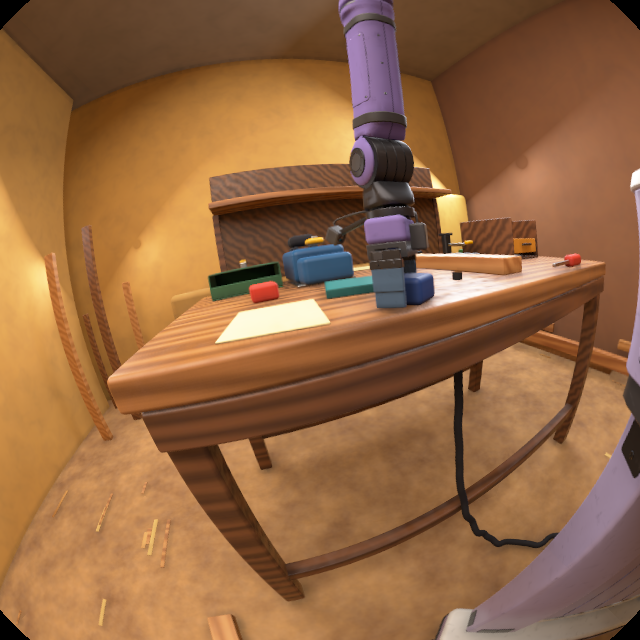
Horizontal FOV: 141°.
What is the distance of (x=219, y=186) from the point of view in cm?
105.1

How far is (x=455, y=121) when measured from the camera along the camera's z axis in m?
2.025

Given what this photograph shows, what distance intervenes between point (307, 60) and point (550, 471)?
3544 millimetres

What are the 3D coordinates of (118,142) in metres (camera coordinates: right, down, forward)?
(-1.774, -1.563, 1.415)

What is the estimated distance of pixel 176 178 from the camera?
1.678 meters

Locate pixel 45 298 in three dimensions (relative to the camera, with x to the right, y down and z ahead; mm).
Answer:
(-1956, -153, 1106)

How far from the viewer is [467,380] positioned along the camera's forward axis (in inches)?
59.33

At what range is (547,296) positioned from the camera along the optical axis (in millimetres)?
397

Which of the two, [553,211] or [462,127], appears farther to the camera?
[462,127]

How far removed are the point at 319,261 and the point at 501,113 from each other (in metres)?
2.601

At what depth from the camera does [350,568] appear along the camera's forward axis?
55.1cm

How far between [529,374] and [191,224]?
2.743 metres

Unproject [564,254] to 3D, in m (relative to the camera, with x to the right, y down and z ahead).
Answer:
(2.015, -0.540, 1.422)

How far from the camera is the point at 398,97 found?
244 millimetres

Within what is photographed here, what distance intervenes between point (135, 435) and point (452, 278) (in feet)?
6.427

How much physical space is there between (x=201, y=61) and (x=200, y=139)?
921 mm

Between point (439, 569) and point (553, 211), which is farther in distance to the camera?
point (553, 211)

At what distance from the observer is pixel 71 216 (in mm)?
1427

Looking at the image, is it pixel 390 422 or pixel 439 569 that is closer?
pixel 439 569

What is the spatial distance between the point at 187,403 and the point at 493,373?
1.857 meters

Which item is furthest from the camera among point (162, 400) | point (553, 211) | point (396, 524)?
point (553, 211)

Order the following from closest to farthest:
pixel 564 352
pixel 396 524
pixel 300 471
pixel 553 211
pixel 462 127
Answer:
pixel 396 524 → pixel 300 471 → pixel 564 352 → pixel 553 211 → pixel 462 127

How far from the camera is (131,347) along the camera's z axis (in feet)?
6.046
